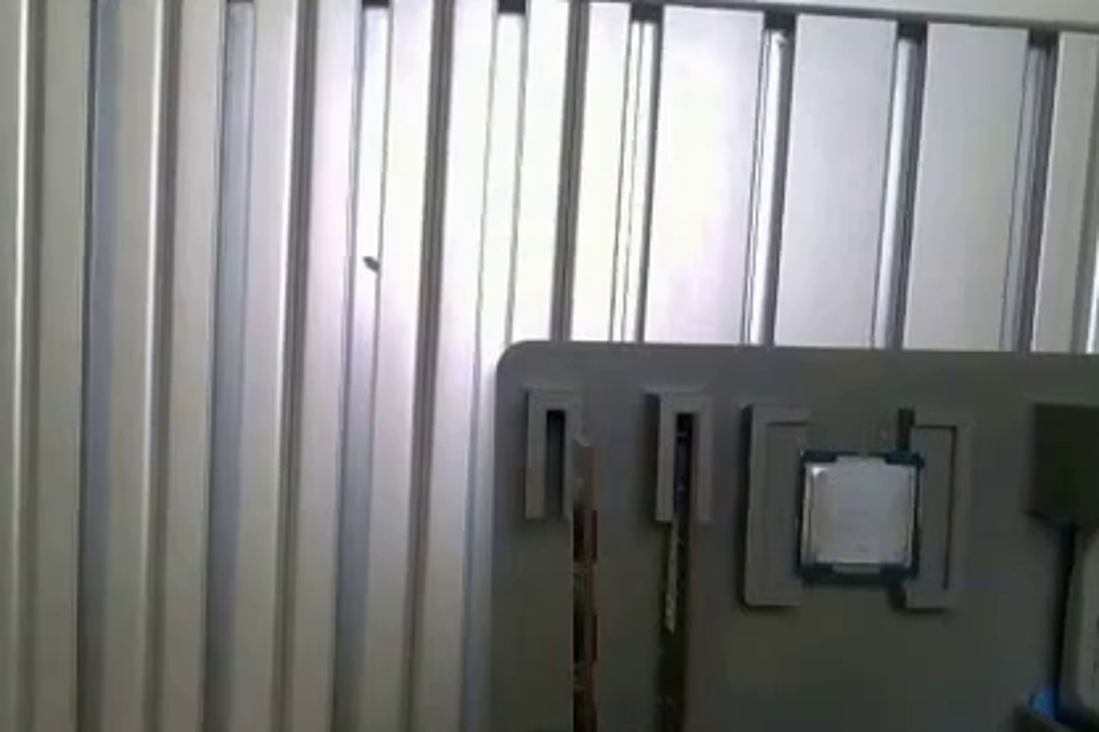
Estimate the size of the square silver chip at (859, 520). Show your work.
Real size: about 3.5 cm
Edge pixels: (859, 455), (859, 577)
Size in pixels = 577 - 455 = 122 px
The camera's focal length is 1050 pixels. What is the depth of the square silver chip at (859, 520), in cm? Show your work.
Depth = focal length * real size / size in pixels = 1050 * 3.5 / 122 = 30.1 cm
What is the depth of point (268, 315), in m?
0.311
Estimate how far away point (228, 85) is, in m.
0.307
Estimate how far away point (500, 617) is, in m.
0.314
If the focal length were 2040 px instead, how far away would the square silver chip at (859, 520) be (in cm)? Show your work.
Depth = focal length * real size / size in pixels = 2040 * 3.5 / 122 = 58.5 cm
